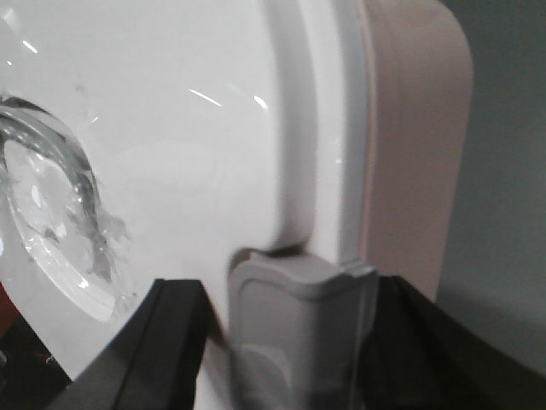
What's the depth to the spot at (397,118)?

Roughly 87 mm

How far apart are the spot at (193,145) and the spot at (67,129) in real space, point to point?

Roughly 62 mm

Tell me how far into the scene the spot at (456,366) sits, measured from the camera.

Roughly 72 mm

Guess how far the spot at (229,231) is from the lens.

Roughly 101 mm

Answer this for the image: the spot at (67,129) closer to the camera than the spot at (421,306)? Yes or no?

No

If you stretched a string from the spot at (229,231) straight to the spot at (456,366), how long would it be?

Roughly 54 mm

